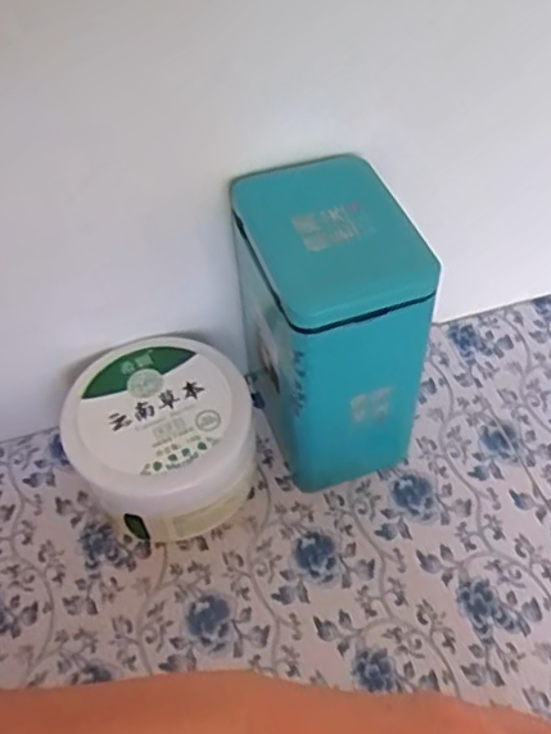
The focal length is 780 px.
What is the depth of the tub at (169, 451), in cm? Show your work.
Edge pixels: (161, 335), (162, 542)
Actual span ~ 10.5 cm
Apparent span = sqrt((162 - 161)**2 + (542 - 335)**2) = 207 px
Depth = focal length * actual span / apparent span = 780 * 10.5 / 207 = 39.6 cm
